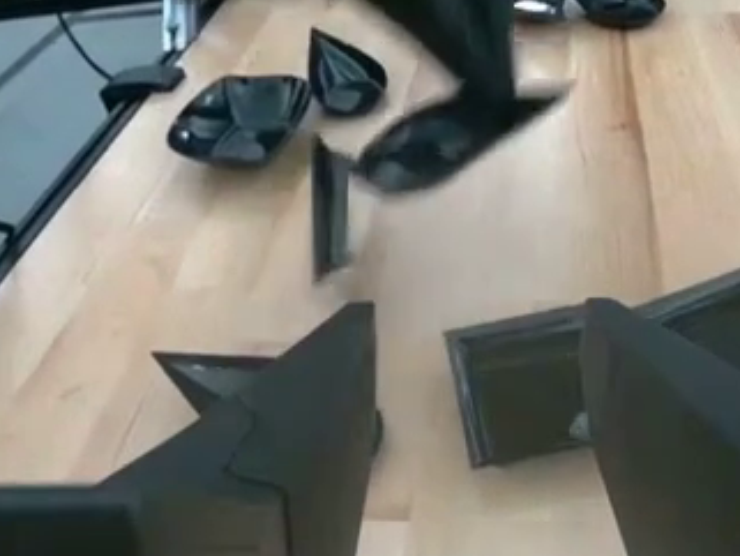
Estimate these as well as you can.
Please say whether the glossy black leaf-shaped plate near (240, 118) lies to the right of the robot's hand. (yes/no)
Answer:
No.
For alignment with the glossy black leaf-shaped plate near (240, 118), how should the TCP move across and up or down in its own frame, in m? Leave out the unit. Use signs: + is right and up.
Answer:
[-0.117, -0.054]
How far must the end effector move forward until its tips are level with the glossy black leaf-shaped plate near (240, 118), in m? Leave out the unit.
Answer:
0.342
